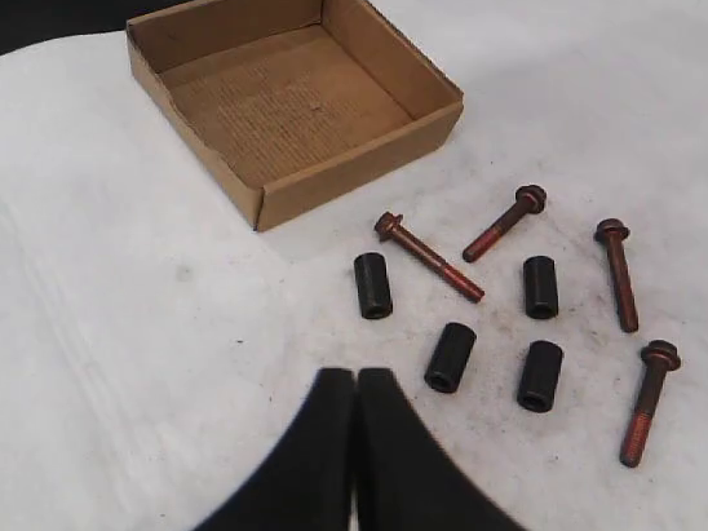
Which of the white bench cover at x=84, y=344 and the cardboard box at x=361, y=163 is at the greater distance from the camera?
The cardboard box.
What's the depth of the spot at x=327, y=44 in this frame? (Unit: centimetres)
46.8cm.
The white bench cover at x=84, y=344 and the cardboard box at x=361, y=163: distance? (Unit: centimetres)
17.7cm.
